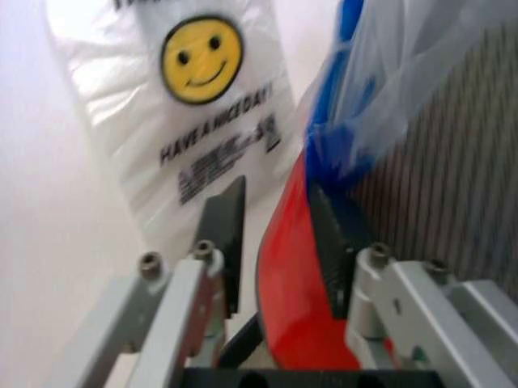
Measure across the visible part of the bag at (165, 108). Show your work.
Real size ~ 30.1 cm
Edges: (92, 137), (283, 63)
Size in pixels = sqrt((283 - 92)**2 + (137 - 63)**2) = 205 px
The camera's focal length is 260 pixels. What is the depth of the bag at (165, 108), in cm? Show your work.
Depth = focal length * real size / size in pixels = 260 * 30.1 / 205 = 38.2 cm
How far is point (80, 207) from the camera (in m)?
0.333
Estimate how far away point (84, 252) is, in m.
0.344
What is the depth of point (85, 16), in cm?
28.6
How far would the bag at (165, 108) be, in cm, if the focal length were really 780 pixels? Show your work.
Depth = focal length * real size / size in pixels = 780 * 30.1 / 205 = 114.5 cm
